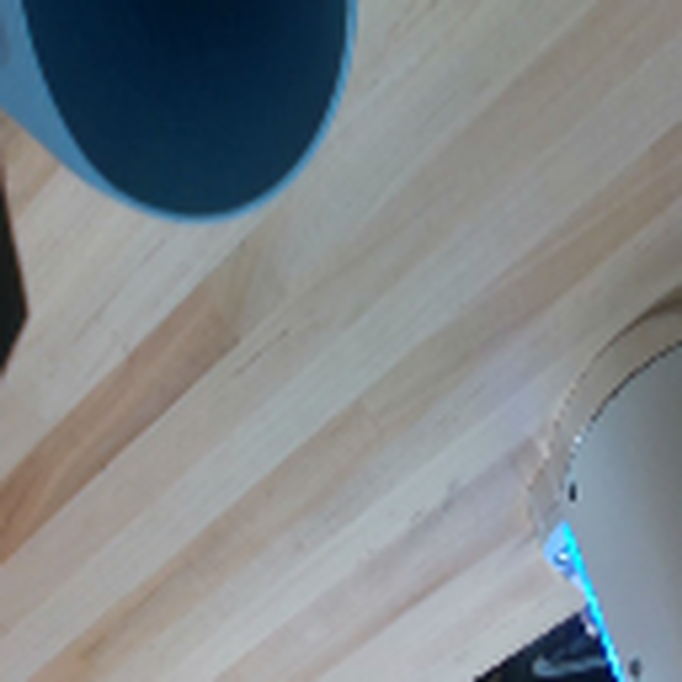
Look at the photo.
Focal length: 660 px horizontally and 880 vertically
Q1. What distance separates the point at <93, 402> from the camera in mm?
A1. 348

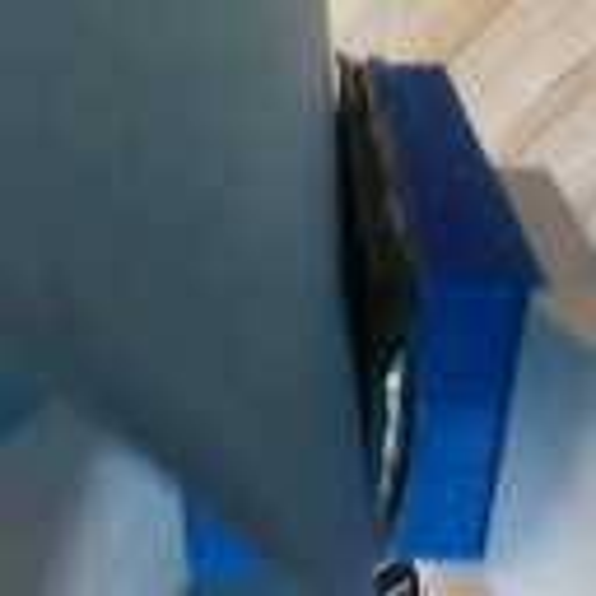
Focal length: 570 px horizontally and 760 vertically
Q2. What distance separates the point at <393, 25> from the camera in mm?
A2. 440

